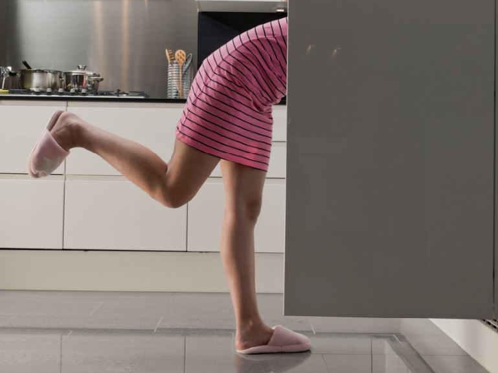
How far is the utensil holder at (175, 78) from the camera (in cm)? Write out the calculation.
Endpoints: (175, 60), (174, 99)
Real size ≈ 21.5 cm
Apparent size = √((175 − 174)² + (99 − 60)²) = 39 px
Focal length ≈ 610 px
Distance from the camera = focal length × real size / apparent size = 610 × 21.5 / 39 = 336.3 cm
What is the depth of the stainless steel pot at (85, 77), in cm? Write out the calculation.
Endpoints: (62, 79), (103, 79)
Real size ≈ 22.2 cm
Apparent size = 103 − 62 = 41 px
Distance from the camera = focal length × real size / apparent size = 610 × 22.2 / 41 = 330.3 cm
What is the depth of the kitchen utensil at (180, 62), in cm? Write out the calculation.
Endpoints: (180, 49), (180, 98)
Real size ≈ 27.2 cm
Apparent size = 98 − 49 = 49 px
Distance from the camera = focal length × real size / apparent size = 610 × 27.2 / 49 = 338.6 cm
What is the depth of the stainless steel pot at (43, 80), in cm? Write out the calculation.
Endpoints: (19, 80), (62, 80)
Real size ≈ 23.0 cm
Apparent size = 62 − 19 = 43 px
Distance from the camera = focal length × real size / apparent size = 610 × 23.0 / 43 = 326.3 cm
